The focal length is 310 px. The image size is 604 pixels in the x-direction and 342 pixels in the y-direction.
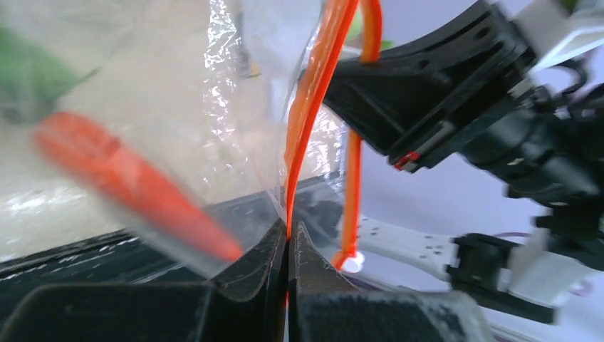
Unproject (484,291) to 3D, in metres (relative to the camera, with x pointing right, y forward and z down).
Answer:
(0.248, 0.422, 0.166)

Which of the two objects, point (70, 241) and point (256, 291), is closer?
point (256, 291)

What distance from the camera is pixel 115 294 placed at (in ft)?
0.105

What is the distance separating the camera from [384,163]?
837 mm

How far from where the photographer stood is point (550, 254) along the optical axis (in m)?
0.306

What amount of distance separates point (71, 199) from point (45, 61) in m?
0.140

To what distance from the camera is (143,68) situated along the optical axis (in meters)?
0.367

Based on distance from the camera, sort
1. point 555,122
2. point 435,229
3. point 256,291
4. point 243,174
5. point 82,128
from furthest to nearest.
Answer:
1. point 435,229
2. point 243,174
3. point 82,128
4. point 555,122
5. point 256,291

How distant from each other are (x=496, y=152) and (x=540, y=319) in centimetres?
33.6

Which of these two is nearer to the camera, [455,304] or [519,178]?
[455,304]

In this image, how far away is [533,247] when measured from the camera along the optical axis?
33.3cm

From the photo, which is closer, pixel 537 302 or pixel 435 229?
pixel 537 302

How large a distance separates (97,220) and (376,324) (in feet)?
1.354

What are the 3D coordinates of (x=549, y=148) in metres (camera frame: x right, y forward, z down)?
(0.151, 0.188, -0.015)

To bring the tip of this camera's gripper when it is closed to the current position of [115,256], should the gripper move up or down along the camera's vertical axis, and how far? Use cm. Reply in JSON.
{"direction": "down", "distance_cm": 8.0}

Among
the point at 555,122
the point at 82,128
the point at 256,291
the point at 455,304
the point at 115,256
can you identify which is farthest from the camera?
the point at 115,256

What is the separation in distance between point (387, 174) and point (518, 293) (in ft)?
1.555

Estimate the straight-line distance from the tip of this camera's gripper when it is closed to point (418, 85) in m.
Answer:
0.113

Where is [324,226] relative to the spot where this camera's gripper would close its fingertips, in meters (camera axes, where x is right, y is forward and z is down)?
(0.042, 0.423, 0.076)

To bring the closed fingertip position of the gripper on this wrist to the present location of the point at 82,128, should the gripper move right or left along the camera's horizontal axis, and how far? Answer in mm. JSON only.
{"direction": "left", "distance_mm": 230}

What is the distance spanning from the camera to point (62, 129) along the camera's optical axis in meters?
0.309

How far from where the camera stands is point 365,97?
0.200m

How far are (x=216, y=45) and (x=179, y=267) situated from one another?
332 millimetres

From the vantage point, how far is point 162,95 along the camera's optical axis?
0.392 metres

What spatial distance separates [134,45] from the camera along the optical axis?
35.3cm

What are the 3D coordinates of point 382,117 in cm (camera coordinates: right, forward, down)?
(5.1, 20.5, -3.7)

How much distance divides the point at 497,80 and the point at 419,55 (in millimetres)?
44
